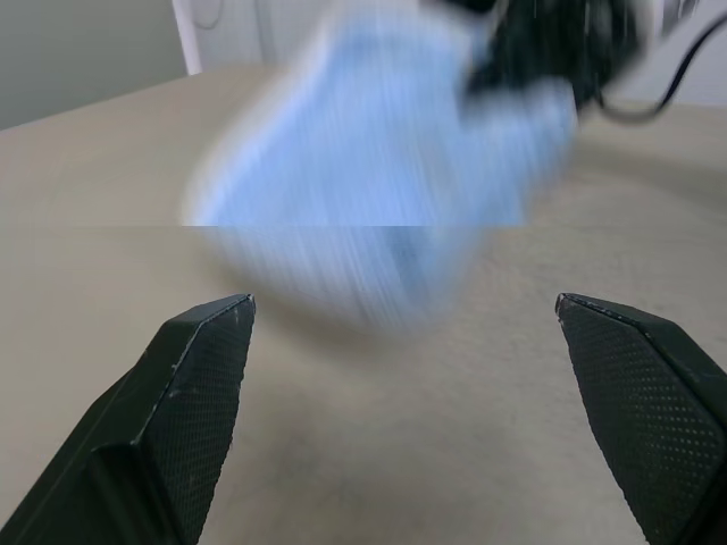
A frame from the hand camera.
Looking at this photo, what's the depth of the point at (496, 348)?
Estimated at 0.213 metres.

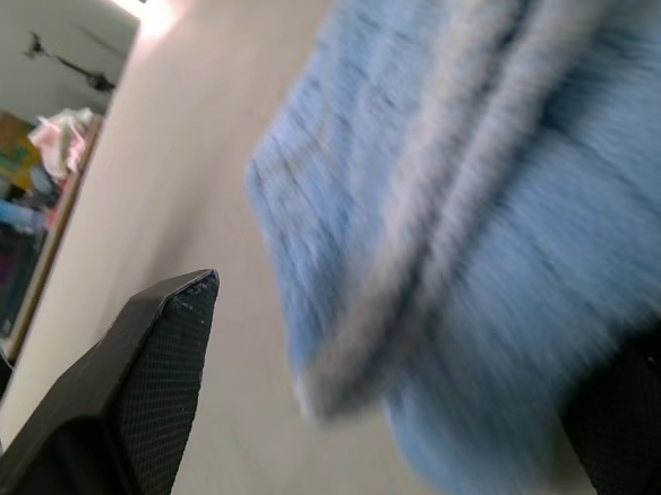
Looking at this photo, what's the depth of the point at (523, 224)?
Estimated at 0.068 metres.

